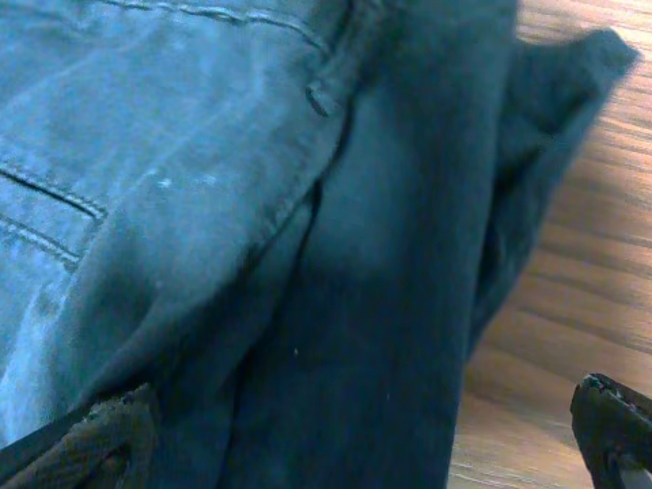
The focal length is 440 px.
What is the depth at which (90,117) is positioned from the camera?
165 mm

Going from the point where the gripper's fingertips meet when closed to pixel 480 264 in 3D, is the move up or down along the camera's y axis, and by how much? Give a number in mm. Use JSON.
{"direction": "up", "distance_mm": 28}

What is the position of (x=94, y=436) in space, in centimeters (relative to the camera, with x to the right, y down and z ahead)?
(-3.9, 3.3, 7.8)

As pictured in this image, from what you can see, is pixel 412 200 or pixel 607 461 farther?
pixel 412 200

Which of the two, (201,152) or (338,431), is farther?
(201,152)

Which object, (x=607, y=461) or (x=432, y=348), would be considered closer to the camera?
(x=607, y=461)

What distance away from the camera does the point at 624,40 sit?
13.7 cm

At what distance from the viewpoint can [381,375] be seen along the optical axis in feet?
0.418

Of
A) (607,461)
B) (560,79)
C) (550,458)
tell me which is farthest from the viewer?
(560,79)

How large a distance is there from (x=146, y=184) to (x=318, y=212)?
0.193ft

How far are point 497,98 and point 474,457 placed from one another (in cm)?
11.0

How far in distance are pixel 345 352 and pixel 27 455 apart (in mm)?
81

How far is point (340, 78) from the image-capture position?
0.153 meters

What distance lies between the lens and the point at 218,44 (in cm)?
16.4

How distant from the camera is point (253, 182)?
0.145 meters

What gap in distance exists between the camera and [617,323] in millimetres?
121

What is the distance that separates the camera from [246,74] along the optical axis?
0.522ft

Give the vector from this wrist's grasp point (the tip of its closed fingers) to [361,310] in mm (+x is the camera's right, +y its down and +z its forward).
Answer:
(3, -14, 38)

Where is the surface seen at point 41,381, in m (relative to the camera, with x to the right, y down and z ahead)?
(-0.084, 0.040, 0.138)

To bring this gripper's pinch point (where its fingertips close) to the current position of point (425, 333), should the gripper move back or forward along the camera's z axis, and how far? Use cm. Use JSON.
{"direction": "forward", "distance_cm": 3.2}

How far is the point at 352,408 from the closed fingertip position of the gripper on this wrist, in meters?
0.034

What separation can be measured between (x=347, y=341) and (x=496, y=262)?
51 mm

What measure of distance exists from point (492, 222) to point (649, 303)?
0.170 ft

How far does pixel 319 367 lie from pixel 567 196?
3.63 inches

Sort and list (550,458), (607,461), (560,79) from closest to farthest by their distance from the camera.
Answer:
(607,461)
(550,458)
(560,79)

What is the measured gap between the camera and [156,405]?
0.102m

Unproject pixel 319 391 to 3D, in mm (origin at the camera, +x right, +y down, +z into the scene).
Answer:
(-1, 43, 129)
